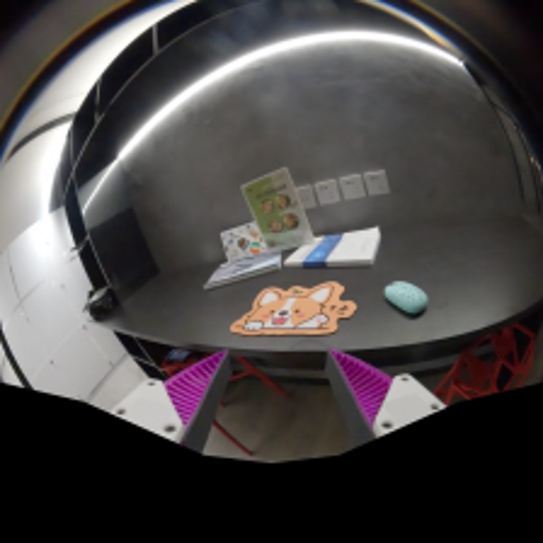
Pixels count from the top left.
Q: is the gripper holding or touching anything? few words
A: Nothing, the jaws are open and empty
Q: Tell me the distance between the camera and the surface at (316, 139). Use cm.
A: 69.3
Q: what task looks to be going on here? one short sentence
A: Not clear yet, but the gripper is open and facing a table of items, possibly about to pick something up.
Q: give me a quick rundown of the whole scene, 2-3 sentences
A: A dark table stands against a dark grey wall, with a corgi-shaped mat, a pale teal mouse, and some books or booklets and an upright green card on it. A row of white wall plates sits above the table and a bright light strip curves overhead. Two gripper fingers with magenta ribbed pads show at the bottom, and parts of red chairs are visible below the table.
